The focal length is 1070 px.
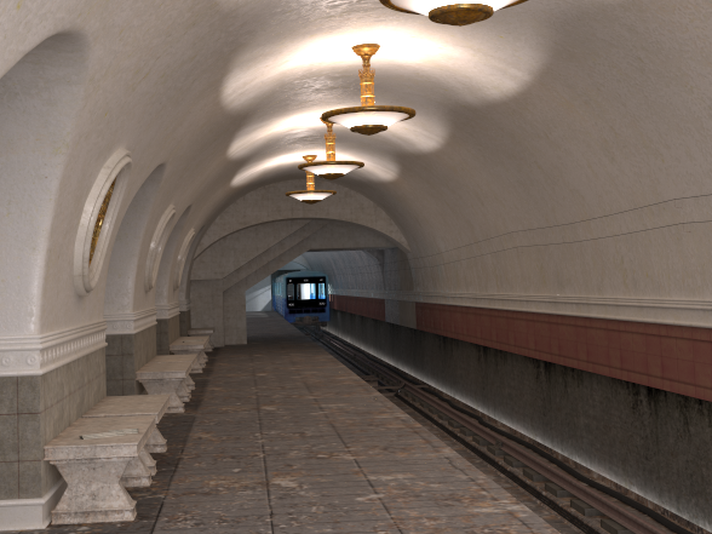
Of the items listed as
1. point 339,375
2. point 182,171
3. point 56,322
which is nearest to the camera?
point 56,322

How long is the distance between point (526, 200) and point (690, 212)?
4906 mm

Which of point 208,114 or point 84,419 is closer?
point 84,419

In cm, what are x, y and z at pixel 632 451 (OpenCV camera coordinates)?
(313, 208, 1249)

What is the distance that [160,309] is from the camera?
18.8 meters

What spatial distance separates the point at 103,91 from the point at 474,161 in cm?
958

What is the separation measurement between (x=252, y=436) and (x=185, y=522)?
3840mm

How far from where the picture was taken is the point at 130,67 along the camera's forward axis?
23.1 ft

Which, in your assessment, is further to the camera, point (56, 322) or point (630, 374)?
point (630, 374)

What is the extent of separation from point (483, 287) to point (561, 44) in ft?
31.8

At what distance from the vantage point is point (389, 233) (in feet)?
84.9

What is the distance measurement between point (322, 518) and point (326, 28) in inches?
201

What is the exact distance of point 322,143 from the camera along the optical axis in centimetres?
1922

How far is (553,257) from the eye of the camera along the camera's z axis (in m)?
14.6

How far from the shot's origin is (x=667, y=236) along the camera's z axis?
10677mm

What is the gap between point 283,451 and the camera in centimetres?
980

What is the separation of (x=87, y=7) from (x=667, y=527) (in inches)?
316

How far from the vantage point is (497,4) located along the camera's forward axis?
6.48m

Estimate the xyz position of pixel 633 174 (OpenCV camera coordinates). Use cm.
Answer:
(278, -93, 1087)

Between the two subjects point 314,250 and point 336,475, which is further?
point 314,250

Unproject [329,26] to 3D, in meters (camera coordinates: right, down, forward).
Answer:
(-0.25, -2.31, 10.17)

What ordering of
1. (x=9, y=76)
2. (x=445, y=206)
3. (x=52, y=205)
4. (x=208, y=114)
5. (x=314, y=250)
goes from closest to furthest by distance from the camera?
(x=9, y=76) → (x=52, y=205) → (x=208, y=114) → (x=445, y=206) → (x=314, y=250)

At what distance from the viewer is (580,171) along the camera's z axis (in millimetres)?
12209
